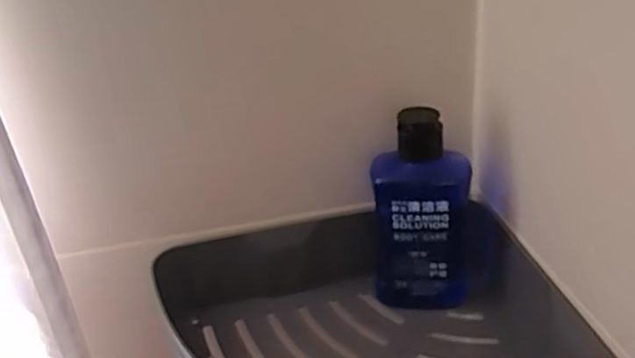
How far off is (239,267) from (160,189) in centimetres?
18.4

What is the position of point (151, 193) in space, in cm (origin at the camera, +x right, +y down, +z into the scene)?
(-14.7, 1.3, 58.2)

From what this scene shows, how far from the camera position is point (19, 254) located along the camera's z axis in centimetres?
36.5

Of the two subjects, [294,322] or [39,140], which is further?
[39,140]

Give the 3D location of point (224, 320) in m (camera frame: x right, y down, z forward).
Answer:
(-0.062, 0.094, 0.438)

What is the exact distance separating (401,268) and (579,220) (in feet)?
0.517

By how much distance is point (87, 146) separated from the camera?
0.548m

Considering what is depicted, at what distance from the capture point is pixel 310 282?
1.495 feet

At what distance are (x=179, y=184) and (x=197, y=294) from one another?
17.0 centimetres

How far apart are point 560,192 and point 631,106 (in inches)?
3.06

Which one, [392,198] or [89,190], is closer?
[392,198]

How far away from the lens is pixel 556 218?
48.5cm

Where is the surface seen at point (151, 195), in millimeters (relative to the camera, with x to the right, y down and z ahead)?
(-147, 14, 582)

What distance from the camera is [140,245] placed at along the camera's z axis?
0.423m

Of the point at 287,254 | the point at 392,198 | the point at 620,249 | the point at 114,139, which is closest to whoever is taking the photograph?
the point at 392,198

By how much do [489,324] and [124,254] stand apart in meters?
0.235

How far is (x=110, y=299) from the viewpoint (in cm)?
43.2

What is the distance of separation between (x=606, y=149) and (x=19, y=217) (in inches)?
14.78

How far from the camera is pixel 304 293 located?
0.451m

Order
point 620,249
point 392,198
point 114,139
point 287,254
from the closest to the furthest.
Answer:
point 392,198 < point 287,254 < point 620,249 < point 114,139

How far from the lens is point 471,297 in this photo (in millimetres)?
424

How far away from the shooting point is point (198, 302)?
1.443 ft

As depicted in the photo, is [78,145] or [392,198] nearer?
[392,198]
